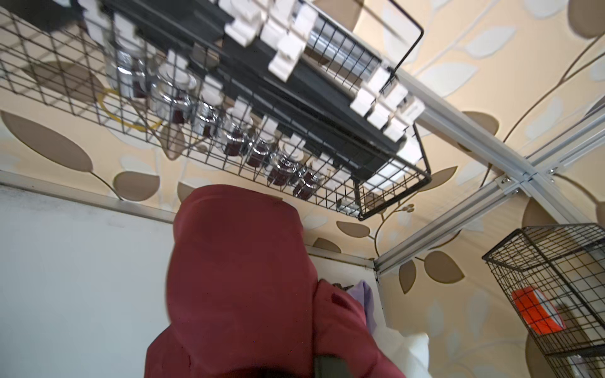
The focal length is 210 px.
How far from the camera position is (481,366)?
1.301 ft

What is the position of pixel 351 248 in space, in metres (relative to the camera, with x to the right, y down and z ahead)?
(0.129, 0.173, 0.611)

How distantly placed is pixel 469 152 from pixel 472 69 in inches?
6.34

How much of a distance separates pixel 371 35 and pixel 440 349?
592mm

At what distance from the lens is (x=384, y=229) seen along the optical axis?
1.821ft

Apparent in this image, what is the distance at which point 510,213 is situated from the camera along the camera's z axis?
422mm

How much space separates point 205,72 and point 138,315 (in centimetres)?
37.0

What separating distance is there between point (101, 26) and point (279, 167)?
13.5cm

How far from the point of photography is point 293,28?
4.62 inches

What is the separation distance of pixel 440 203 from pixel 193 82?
1.739ft

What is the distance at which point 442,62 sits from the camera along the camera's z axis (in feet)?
0.90

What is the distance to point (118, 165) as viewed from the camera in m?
0.35

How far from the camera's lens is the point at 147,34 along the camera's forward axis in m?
0.12

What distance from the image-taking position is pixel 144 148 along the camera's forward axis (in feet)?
1.09

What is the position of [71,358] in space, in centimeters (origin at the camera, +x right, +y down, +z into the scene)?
(-29.9, 20.8, 26.9)

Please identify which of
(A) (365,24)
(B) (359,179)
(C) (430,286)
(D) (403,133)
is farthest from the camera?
(C) (430,286)

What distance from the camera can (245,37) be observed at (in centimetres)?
11.6

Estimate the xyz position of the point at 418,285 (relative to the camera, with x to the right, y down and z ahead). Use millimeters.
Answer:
(292, 249, 555)

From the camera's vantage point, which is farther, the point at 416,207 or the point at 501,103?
the point at 416,207

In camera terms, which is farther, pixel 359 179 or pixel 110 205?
pixel 110 205

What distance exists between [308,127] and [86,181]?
431 millimetres

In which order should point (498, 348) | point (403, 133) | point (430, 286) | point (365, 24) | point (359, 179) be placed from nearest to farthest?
point (403, 133), point (359, 179), point (365, 24), point (498, 348), point (430, 286)

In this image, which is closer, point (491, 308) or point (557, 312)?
point (557, 312)
